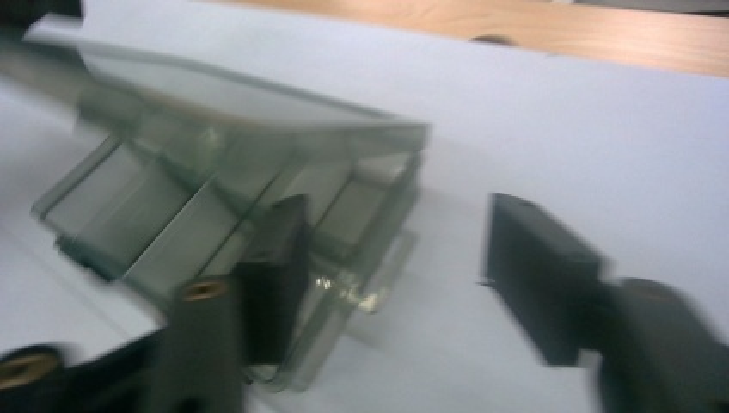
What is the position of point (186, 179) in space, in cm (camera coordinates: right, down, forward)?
(-10.9, -1.6, 23.0)

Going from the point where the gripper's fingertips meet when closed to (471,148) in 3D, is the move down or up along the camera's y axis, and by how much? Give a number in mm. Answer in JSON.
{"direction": "up", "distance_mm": 43}

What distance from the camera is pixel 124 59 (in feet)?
1.270

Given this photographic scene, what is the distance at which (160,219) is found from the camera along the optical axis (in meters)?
0.241

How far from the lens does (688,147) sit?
0.683 feet

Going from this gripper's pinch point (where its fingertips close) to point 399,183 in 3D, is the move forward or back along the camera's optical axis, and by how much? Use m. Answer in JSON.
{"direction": "forward", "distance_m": 0.070}

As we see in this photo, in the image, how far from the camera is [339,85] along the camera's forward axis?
0.977ft

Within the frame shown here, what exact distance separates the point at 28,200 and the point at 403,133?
0.975ft

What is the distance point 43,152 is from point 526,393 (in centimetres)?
40.7

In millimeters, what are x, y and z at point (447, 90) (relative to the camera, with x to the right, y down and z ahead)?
(61, -84, 270)

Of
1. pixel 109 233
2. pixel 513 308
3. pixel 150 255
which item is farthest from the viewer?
pixel 109 233

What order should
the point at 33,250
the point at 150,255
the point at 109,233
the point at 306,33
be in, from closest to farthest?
the point at 150,255
the point at 109,233
the point at 33,250
the point at 306,33

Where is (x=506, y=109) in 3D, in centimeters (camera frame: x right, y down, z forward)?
(9.5, -6.4, 24.9)

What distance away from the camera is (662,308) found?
63mm

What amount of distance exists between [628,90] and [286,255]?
25.9cm

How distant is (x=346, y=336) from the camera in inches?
7.38

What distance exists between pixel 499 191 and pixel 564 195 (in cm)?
3.5

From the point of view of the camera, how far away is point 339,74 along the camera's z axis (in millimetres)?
305

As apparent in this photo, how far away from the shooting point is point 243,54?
350 mm

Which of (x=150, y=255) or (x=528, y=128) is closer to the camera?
(x=150, y=255)

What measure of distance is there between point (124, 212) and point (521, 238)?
0.223 metres

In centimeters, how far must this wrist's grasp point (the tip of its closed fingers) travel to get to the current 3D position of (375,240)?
5.9

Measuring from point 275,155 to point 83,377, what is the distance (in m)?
0.195

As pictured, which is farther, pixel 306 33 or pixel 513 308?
pixel 306 33

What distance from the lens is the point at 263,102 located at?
30.4cm

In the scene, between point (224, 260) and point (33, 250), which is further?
point (33, 250)

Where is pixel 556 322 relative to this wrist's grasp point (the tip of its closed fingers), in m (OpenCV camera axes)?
(0.029, 0.017, -0.039)
